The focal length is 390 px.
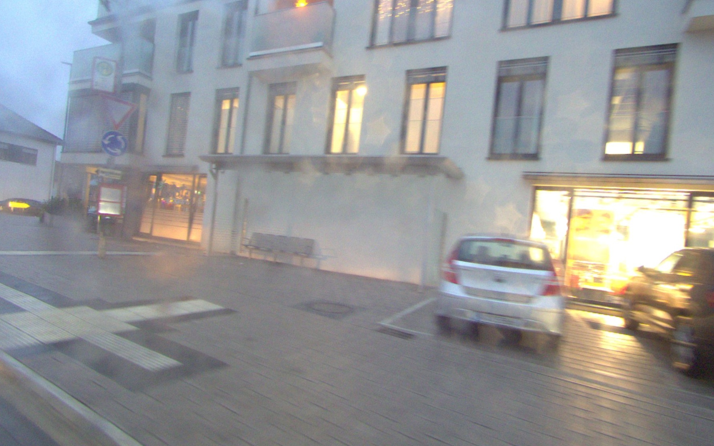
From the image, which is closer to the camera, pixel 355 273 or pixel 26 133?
pixel 355 273

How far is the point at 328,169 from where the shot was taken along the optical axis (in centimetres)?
1051

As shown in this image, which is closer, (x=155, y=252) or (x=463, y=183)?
(x=463, y=183)

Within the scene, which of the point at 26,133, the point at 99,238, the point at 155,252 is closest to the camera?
the point at 155,252

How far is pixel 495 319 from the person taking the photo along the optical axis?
508cm

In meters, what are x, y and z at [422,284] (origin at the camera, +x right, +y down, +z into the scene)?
(1.78, 1.63, 10.70)

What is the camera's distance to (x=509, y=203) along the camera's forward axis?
985 centimetres

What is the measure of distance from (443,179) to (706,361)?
6.96 meters

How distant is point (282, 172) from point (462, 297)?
8994 mm

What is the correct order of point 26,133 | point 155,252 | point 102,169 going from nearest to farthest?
point 155,252
point 102,169
point 26,133

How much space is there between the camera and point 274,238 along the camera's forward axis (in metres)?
13.0

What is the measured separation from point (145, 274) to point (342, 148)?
675cm

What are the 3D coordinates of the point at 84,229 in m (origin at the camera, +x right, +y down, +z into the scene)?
(-12.40, 0.28, 17.84)

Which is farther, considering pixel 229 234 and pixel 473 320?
pixel 229 234

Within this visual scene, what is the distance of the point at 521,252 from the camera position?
202 inches

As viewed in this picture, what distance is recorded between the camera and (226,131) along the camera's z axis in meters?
14.5

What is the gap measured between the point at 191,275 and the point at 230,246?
5.86m

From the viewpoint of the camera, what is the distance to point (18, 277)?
627 cm

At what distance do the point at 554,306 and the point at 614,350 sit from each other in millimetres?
1489

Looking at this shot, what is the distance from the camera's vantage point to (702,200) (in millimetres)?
8573

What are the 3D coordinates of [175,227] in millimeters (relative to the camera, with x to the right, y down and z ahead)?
(-7109, 186, 15410)

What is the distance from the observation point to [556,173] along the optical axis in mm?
9216

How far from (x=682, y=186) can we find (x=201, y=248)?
14129mm
